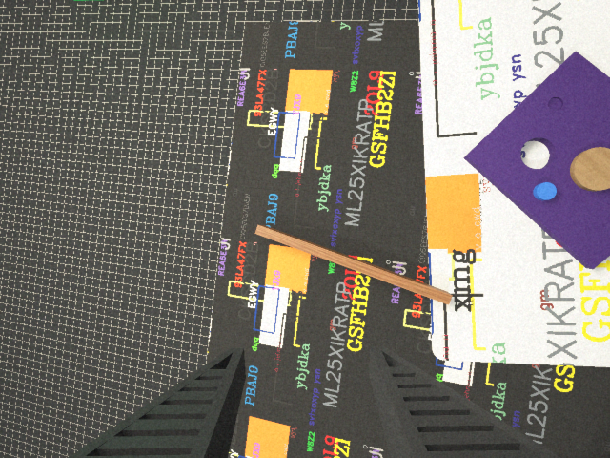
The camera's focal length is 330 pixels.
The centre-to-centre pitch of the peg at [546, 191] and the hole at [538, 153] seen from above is 4.3 cm.
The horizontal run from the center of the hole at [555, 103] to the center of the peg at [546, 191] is 9.8 cm.
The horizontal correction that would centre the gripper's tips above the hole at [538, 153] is 23.6 cm.
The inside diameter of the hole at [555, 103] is 1.5 cm.
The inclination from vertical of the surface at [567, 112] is 90 degrees.
